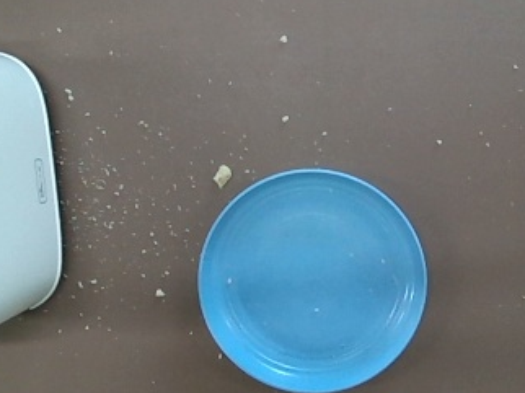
1. How wide must the gripper open to fit around the blue plate in millimetres? Leave out the unit.
197
2. I want to know how far the blue plate is from the camera. (Unit: millimetres) Leave out the unit.
564
